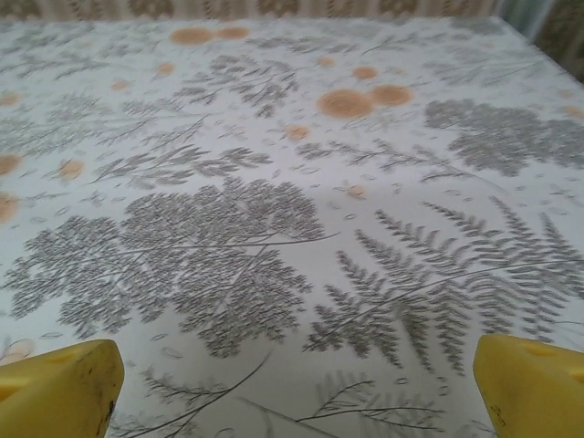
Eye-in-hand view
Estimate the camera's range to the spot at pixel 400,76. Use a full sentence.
The distance from the camera to the spot at pixel 400,76 comes out to 30.6 centimetres.
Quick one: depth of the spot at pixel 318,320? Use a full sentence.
Relative to the camera, the spot at pixel 318,320 sits at a depth of 15.9 centimetres.
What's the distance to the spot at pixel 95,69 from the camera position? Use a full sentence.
Relative to the camera, the spot at pixel 95,69 sits at a depth of 29.9 centimetres.
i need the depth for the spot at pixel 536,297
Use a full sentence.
The depth of the spot at pixel 536,297 is 16.9 centimetres.
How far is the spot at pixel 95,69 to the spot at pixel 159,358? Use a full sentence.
The distance from the spot at pixel 95,69 to the spot at pixel 159,358 is 26.5 centimetres.
